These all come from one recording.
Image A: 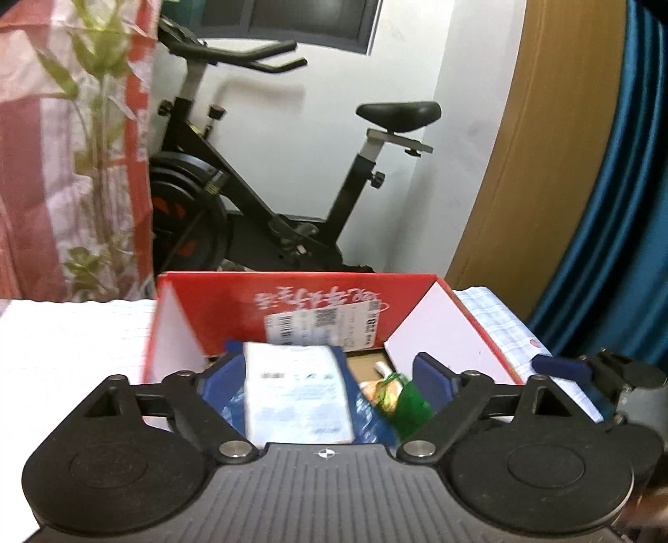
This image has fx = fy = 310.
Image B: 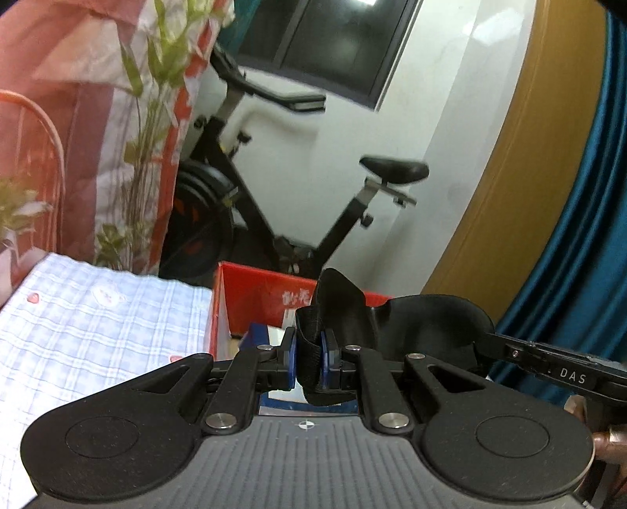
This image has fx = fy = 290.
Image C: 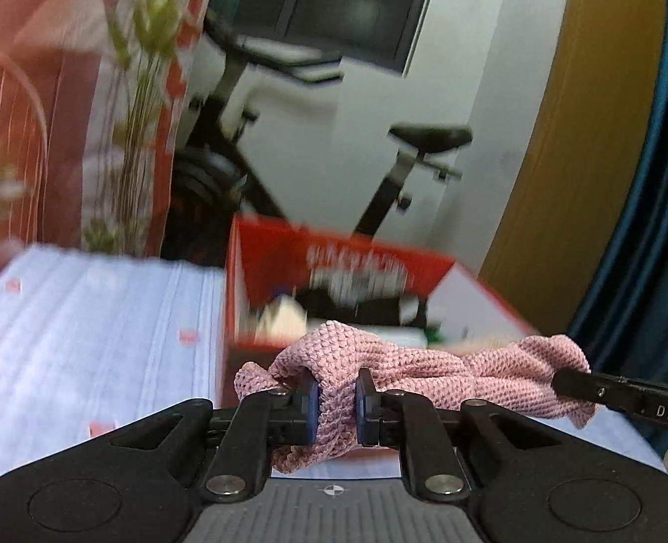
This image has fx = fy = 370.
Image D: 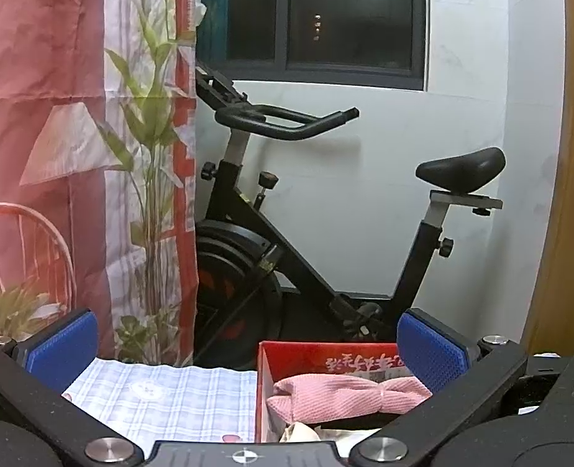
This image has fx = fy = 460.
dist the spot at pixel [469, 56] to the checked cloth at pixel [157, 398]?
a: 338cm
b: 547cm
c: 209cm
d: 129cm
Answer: d
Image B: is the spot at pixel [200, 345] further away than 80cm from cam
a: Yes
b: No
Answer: b
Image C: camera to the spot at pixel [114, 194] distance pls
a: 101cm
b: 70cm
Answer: b
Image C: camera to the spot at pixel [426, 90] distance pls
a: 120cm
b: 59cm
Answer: a
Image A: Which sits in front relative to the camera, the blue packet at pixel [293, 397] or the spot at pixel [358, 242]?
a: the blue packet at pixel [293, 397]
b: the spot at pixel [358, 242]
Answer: a
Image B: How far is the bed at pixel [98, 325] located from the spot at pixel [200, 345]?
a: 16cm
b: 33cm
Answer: a
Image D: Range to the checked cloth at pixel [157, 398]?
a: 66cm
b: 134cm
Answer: a
